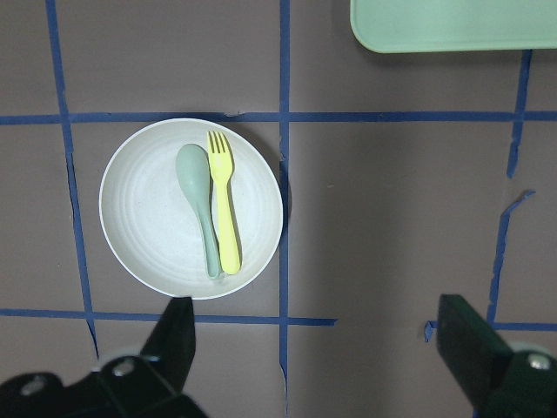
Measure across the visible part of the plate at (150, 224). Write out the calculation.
Real span ≈ 19.4 cm
Opposite edges: (99, 209), (282, 209)
Span in pixels = 282 - 99 = 183 px
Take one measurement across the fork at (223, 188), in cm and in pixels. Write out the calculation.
Real span ≈ 15.5 cm
Opposite edges: (217, 131), (233, 273)
Span in pixels = sqrt((233 - 217)^2 + (273 - 131)^2) = 143 px
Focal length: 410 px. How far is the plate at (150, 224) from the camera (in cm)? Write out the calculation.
Depth = focal length * real span / span in pixels = 410 * 19.4 / 183 = 43.5 cm
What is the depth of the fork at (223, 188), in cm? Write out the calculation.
Depth = focal length * real span / span in pixels = 410 * 15.5 / 143 = 44.4 cm
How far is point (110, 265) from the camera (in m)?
0.48
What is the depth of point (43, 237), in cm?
47.5
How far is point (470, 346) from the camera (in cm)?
11.8
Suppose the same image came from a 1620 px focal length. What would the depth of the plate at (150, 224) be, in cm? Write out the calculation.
Depth = focal length * real span / span in pixels = 1620 * 19.4 / 183 = 171.7 cm
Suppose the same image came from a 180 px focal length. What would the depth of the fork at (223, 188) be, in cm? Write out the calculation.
Depth = focal length * real span / span in pixels = 180 * 15.5 / 143 = 19.5 cm
